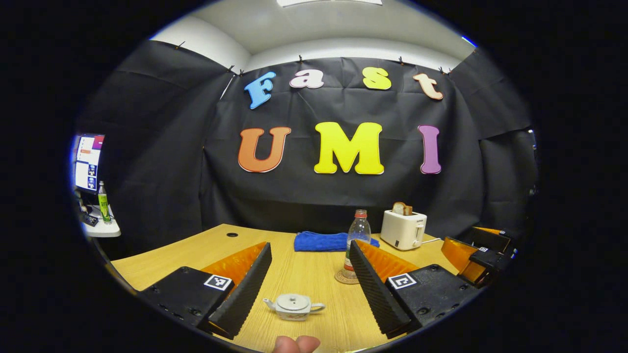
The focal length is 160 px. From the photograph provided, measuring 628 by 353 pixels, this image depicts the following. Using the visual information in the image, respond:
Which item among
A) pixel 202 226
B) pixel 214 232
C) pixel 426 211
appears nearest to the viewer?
pixel 214 232

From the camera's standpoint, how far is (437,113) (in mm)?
653

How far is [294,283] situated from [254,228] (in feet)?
1.710

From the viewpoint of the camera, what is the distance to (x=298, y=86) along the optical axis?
843 millimetres

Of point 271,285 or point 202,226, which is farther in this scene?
point 202,226

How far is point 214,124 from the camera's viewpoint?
82.0cm

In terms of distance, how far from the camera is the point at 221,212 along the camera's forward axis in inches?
31.18

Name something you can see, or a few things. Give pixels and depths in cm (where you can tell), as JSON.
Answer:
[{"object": "folded blue cloth", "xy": [321, 241], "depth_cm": 59.0}, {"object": "white toaster", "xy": [403, 227], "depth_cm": 49.2}, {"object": "wooden table", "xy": [196, 250], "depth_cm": 36.9}, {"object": "small white teapot", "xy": [293, 306]}, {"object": "monitor", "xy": [88, 162]}, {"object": "clear water bottle", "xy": [357, 233]}]

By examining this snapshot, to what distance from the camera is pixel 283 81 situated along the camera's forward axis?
856 millimetres

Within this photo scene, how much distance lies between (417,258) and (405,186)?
1.350 ft

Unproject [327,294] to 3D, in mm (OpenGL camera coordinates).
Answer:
(36, -299, -268)

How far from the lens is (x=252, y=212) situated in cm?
76.3

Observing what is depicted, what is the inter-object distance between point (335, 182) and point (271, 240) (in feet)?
1.368

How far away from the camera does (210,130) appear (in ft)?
2.672

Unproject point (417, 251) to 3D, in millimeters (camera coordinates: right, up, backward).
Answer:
(412, -320, -452)

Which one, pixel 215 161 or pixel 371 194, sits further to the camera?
pixel 215 161

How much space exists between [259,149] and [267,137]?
0.090 m

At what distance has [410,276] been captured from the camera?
0.061 meters
